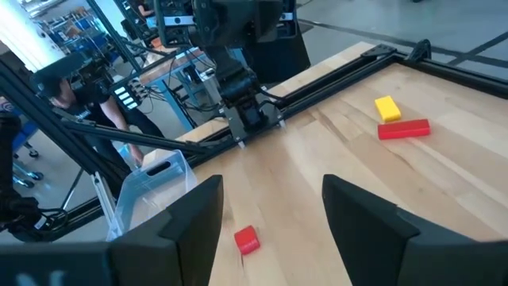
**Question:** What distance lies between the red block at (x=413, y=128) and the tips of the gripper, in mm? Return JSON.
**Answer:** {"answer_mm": 402}

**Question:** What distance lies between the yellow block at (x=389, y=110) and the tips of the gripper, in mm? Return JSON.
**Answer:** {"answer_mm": 441}

